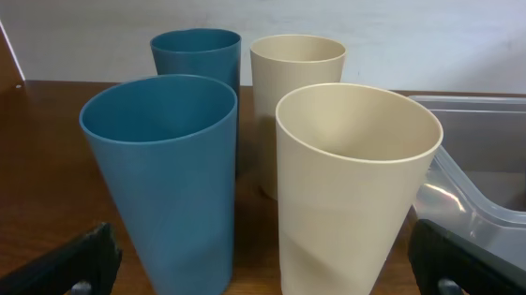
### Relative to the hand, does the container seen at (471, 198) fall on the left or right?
The answer is right.

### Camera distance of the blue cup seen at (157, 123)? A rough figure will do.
Roughly 23 cm from the viewpoint.

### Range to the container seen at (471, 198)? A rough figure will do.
Around 22 cm.

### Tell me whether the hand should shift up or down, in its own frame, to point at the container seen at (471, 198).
Go down.

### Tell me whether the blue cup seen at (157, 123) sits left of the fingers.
yep

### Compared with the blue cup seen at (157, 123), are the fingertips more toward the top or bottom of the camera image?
The fingertips are nearer the bottom of the camera image than the blue cup seen at (157, 123).

